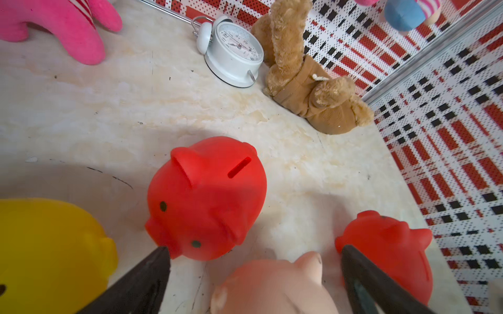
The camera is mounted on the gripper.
Operator check: the white alarm clock at (231, 49) left or right of TCP?
Answer:
Left for the white alarm clock at (231, 49).
Sideways, where's the red pig at (208, 188) compared to the fingertips?
Answer:
0.034 m to the left to line up with the red pig at (208, 188).
Is the gripper currently to the right of the brown plush dog at (322, 98), so that it must move left? Reply YES or NO.
Answer:
NO
Tell me the along-axis distance from the gripper's tips to the brown plush dog at (322, 98).
Answer:
I'd say 0.262 m.
How far must the arm move sideways so the gripper is aligned with the yellow piggy bank at (58, 253)?
Answer:
My estimate is 0.104 m to the left.
